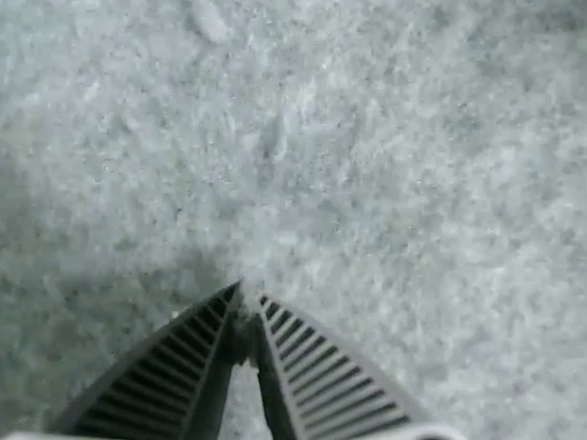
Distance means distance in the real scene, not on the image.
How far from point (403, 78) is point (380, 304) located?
0.06 metres

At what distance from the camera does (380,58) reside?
145 mm

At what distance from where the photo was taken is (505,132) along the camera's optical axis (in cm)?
14.1

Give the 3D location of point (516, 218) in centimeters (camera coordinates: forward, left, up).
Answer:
(13.8, -5.9, 0.0)

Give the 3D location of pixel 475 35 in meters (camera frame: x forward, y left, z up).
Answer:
(0.144, -0.050, 0.051)

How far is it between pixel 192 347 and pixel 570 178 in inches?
4.22

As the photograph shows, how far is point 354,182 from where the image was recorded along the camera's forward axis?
141 millimetres

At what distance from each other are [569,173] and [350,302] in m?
0.07

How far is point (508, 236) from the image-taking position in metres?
0.14

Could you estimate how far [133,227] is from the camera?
0.14 meters

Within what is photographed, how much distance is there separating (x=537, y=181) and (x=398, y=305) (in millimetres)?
50

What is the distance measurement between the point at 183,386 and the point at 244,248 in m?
0.05

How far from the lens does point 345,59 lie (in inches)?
5.71

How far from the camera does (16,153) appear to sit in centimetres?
14.5

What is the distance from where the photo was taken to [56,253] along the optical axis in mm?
141

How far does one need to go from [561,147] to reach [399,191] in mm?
44

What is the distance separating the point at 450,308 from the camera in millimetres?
137

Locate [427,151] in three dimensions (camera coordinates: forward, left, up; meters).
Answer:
(0.141, -0.037, 0.019)
